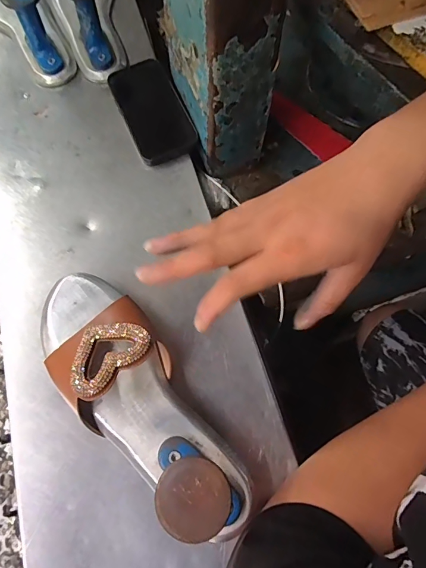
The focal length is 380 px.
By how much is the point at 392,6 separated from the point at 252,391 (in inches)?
14.21

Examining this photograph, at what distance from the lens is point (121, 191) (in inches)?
16.82

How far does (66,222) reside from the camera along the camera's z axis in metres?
0.410

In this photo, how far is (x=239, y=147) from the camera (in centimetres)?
42.2

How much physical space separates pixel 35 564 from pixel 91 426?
0.114 m

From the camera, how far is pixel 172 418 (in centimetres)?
31.4

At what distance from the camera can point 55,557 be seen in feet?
0.968

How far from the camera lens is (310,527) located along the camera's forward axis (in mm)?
236

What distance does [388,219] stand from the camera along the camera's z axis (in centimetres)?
23.9

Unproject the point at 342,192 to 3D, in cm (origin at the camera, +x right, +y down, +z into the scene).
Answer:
(8.2, -5.8, 24.2)

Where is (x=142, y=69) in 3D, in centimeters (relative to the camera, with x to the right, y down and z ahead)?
(-9.6, -29.0, 51.1)

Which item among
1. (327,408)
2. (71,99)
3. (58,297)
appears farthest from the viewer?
(327,408)

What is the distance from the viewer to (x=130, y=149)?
0.448m

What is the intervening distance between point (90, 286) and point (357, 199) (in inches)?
9.52

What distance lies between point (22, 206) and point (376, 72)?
37.8 cm

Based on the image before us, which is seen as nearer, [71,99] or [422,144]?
[422,144]

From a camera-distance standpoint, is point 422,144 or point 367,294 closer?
point 422,144

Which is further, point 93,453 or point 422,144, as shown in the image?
point 93,453

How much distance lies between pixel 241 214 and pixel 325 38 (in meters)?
0.221

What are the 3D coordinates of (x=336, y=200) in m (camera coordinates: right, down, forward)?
(0.078, -0.053, 0.241)

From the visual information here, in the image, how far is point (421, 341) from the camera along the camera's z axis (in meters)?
0.548

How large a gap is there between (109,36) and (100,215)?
0.271 metres

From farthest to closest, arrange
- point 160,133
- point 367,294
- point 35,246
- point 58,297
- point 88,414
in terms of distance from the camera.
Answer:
point 367,294, point 160,133, point 35,246, point 58,297, point 88,414
